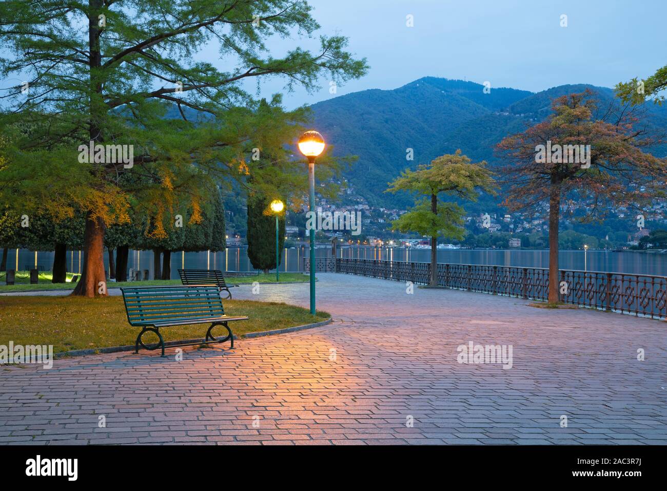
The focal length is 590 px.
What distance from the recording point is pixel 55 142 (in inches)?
687

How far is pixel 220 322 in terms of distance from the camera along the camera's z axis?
10.7 meters

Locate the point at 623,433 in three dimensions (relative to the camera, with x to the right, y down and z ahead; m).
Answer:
(2.66, 1.72, 5.42)

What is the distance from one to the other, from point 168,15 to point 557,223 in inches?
547

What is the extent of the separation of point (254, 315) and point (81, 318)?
13.0 ft

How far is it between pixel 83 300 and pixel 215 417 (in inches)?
516

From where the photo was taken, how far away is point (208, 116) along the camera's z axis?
66.5ft

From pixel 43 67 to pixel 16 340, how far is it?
9.82 m

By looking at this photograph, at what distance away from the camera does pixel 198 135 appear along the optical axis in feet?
51.2

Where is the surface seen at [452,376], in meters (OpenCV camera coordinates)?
(1.62, 1.78, 8.07)

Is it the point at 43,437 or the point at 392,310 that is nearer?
the point at 43,437

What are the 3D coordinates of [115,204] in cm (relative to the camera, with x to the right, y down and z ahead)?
(-567, -106, 1536)

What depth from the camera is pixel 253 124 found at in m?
15.4

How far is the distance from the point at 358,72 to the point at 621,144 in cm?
825

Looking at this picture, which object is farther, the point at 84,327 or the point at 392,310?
the point at 392,310

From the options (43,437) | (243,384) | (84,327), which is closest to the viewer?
(43,437)

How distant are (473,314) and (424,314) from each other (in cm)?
144

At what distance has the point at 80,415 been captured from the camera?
5.83 meters

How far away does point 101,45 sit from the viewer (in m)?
17.8

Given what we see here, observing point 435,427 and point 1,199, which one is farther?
point 1,199

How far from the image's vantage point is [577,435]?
5.34 metres

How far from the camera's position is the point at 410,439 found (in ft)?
16.9

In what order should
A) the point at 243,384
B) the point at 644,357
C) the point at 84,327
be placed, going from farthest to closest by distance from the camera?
the point at 84,327 → the point at 644,357 → the point at 243,384
